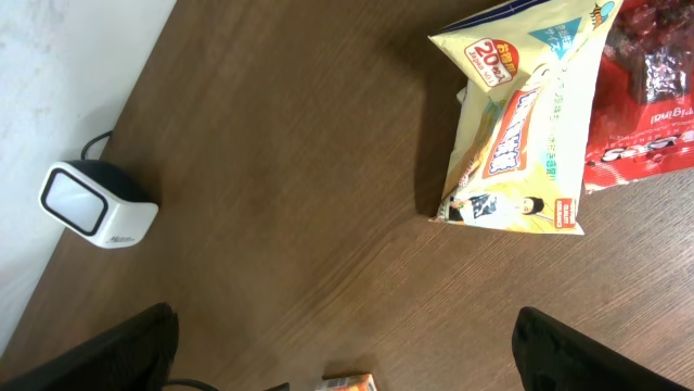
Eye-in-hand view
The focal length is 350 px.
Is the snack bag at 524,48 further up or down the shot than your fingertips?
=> Up.
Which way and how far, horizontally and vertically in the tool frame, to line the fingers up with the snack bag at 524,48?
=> Right: 12.3 cm and up: 6.3 cm.
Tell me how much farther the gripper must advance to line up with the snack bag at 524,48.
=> 18.9 cm.
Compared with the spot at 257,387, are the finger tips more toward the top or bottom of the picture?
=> Top.
